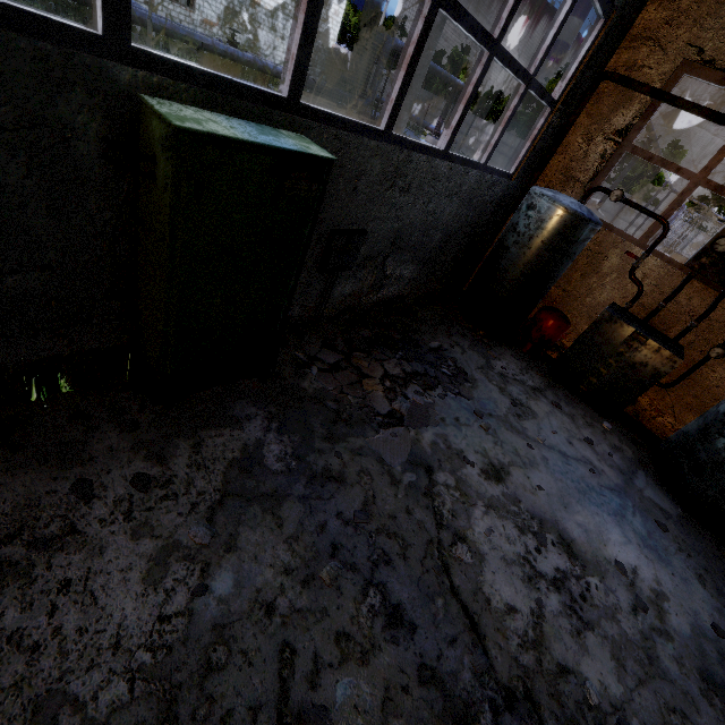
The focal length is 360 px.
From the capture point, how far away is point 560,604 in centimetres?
363

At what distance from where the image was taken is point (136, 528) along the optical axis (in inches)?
107

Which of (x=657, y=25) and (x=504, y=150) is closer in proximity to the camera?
(x=657, y=25)

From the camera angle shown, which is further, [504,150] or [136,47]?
[504,150]

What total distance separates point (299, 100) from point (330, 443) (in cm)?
324

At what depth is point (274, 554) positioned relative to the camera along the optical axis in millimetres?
2961

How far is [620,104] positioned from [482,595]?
8098 mm

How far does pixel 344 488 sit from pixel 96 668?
2.13 meters

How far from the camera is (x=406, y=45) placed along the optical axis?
11.5 feet

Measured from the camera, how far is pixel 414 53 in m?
3.50

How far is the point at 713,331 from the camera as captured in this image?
20.9ft

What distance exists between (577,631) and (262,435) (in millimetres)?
3607

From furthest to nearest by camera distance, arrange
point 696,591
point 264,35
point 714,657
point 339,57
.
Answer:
1. point 339,57
2. point 264,35
3. point 696,591
4. point 714,657

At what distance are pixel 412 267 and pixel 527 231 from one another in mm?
2198

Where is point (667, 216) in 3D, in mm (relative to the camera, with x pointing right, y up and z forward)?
(5376, 2563, 6383)

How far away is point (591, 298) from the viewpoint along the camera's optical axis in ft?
24.3

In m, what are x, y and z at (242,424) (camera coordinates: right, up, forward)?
(-1.24, -0.64, 3.76)

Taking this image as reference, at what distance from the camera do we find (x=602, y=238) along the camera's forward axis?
703cm

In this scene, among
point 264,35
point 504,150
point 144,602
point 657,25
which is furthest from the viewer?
point 504,150

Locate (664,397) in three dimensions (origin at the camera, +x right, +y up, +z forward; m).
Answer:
(5.87, -0.67, 7.04)

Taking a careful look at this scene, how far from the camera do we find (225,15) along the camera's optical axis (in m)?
21.4

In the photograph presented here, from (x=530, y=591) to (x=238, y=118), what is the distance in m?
4.97

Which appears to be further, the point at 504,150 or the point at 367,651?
the point at 504,150
